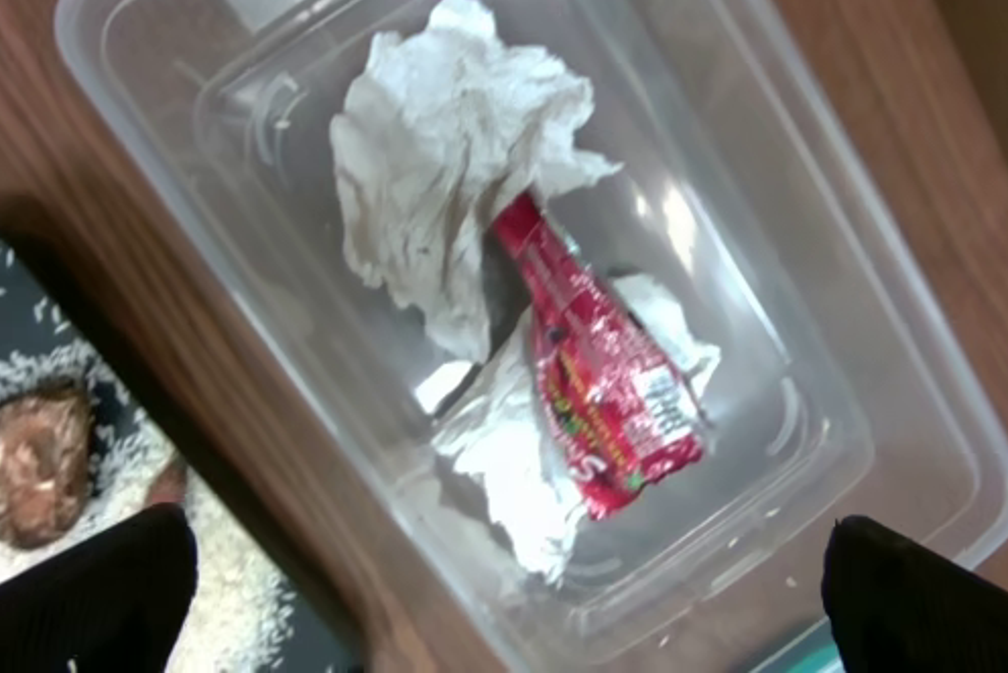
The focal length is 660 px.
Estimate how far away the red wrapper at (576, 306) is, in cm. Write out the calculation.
Physical span ~ 13.1 cm
Edge pixels: (527, 193), (653, 482)
Span in the image = sqrt((653 - 527)**2 + (482 - 193)**2) = 315 px
Distance = focal length * physical span / span in the image = 660 * 13.1 / 315 = 27.4 cm
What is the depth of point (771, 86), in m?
0.222
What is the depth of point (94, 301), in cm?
28.7
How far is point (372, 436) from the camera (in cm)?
30.8
